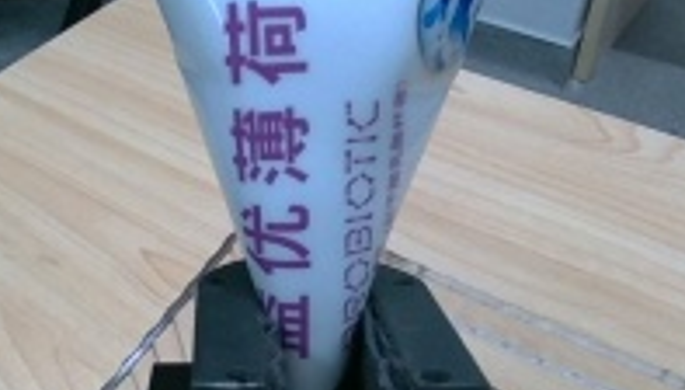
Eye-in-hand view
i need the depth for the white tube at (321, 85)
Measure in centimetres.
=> 7.4 centimetres
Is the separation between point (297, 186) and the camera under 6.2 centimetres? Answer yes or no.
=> no
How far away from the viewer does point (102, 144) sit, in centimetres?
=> 34.9 centimetres
